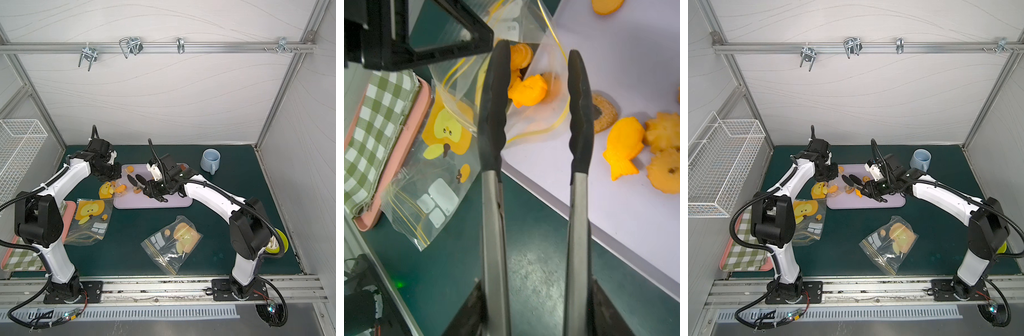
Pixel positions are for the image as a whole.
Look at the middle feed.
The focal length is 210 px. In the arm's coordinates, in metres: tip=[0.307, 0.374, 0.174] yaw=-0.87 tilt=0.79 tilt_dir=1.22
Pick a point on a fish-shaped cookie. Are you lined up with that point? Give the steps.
Fish-shaped cookie: pixel (623, 146)
Going straight down, the gripper lands at: (536, 293)
Gap right in the image: about 0.033 m
Gap up in the image: about 0.100 m
Image right, in the arm's axes = (cos(yaw), sin(yaw)) = (cos(-0.87), sin(-0.87)) = (0.645, -0.764)
Image up, in the arm's axes = (-sin(yaw), cos(yaw)) = (0.764, 0.645)
Move = gap right * image right + gap up * image up = 0.033 * (0.645, -0.764) + 0.100 * (0.764, 0.645) = (0.098, 0.039) m
Goal = tip + move = (0.307, 0.374) + (0.098, 0.039) = (0.405, 0.413) m
Distance to move = sqrt(0.098^2 + 0.039^2) = 0.105 m
Lined up (within 0.02 m)? 0.105 >= 0.02, so no
